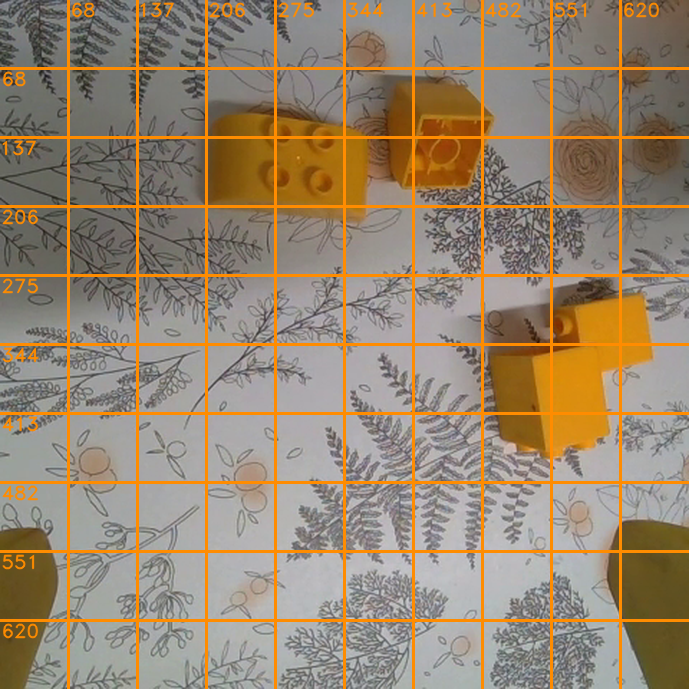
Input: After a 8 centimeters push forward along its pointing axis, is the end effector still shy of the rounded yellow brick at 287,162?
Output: Yes
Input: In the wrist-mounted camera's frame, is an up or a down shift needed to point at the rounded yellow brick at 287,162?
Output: up
